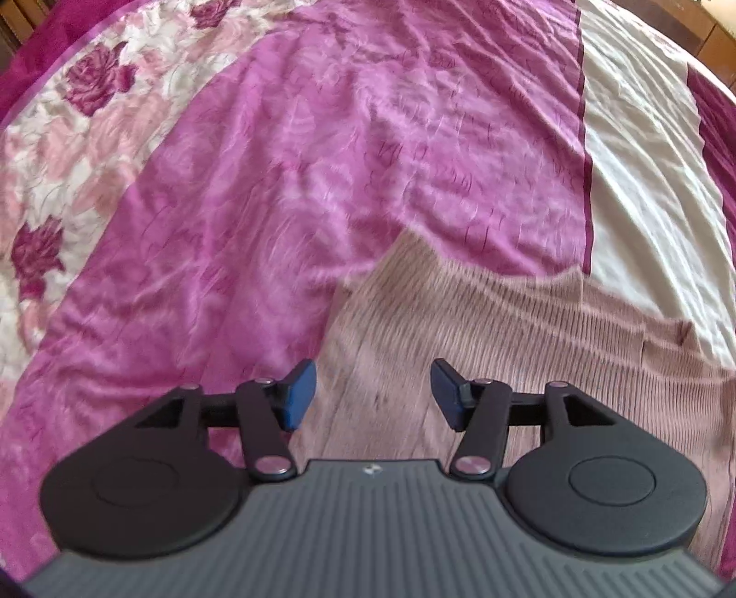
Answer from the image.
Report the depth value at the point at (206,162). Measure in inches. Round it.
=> 10 inches
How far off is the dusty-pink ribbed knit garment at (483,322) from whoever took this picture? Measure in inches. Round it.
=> 9 inches
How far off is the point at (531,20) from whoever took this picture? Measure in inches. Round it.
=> 14 inches
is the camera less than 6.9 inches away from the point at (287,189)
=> no
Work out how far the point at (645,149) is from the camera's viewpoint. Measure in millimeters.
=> 318 millimeters
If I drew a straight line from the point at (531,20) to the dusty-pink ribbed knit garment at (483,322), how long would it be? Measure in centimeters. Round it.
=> 48 centimeters
